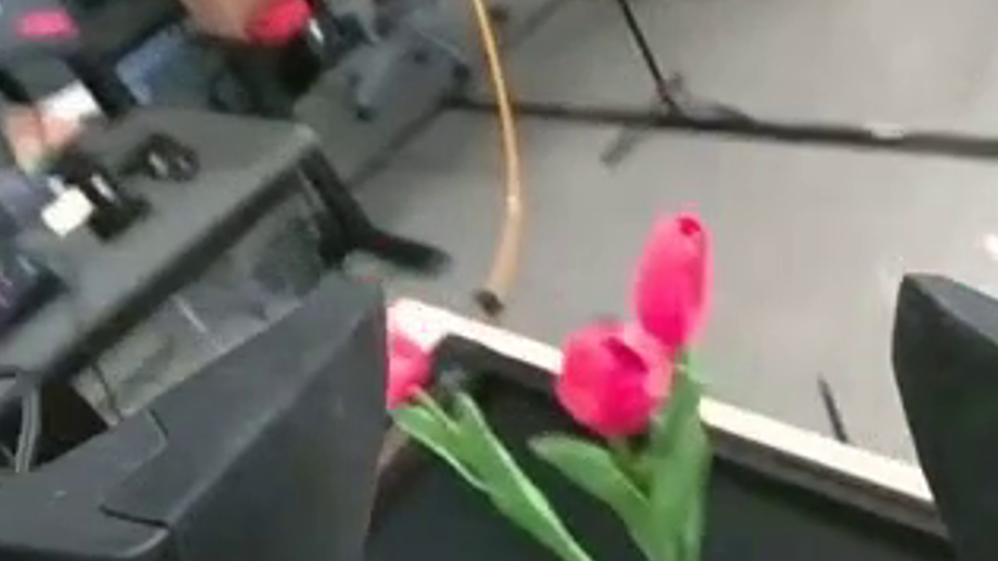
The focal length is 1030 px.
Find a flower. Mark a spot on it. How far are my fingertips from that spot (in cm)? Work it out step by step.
Where the fingertips would meet: at (667, 318), depth ~ 10.9 cm
Flower: at (616, 378), depth ~ 31.7 cm
Ahead = object depth - fingertip depth = 31.7 - 10.9 = 20.8 cm
Right of the fingertips ~ 0.4 cm
Down from the fingertips ~ 5.4 cm
Total distance = sqrt(ahead**2 + right**2 + down**2) = sqrt(20.8**2 + 0.4**2 + 5.4**2) = 21.5 cm
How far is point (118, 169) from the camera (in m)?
1.231
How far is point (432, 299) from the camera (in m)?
2.631
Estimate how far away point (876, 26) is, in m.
2.789
